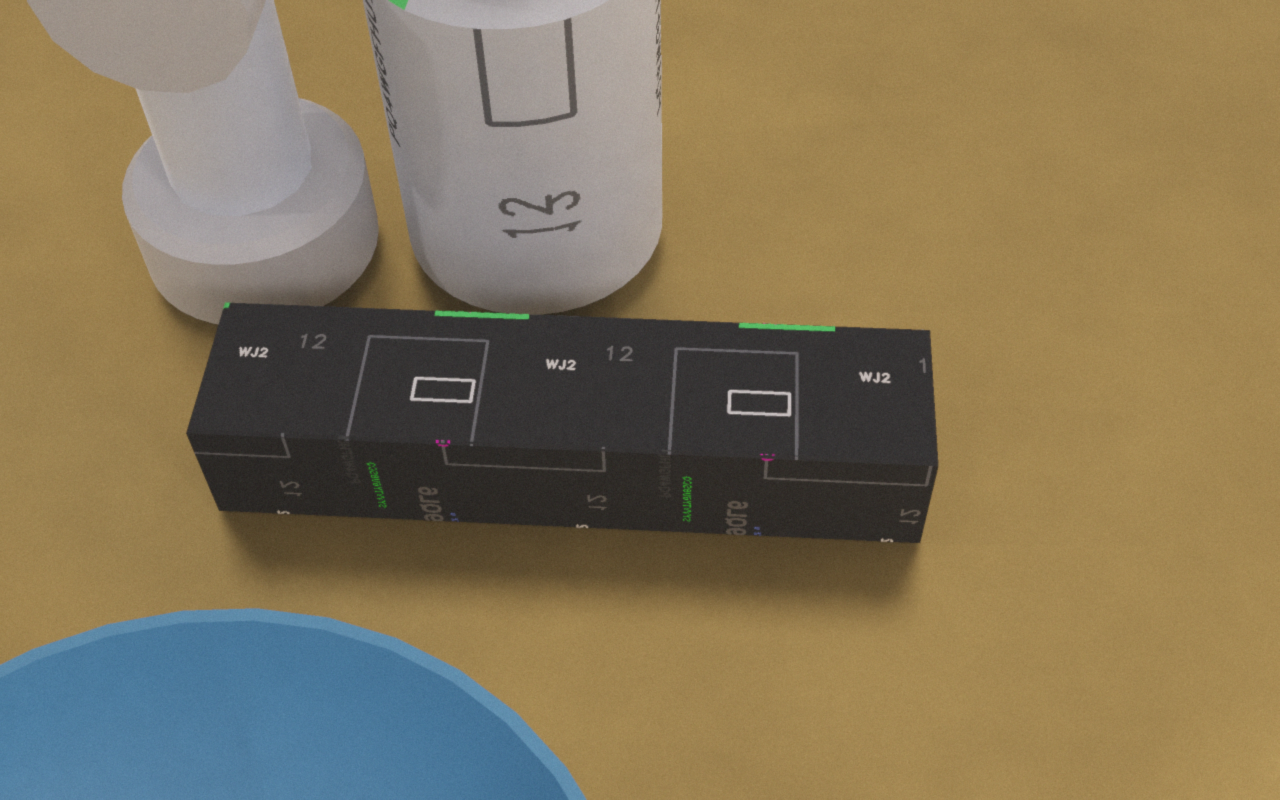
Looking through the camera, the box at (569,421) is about 39.1 centimetres away.
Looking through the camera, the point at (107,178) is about 49.9 centimetres away.
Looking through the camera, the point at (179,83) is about 38.8 centimetres away.
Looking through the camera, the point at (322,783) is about 35.0 centimetres away.
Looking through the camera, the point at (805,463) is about 38.4 centimetres away.
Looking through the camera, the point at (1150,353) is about 44.8 centimetres away.
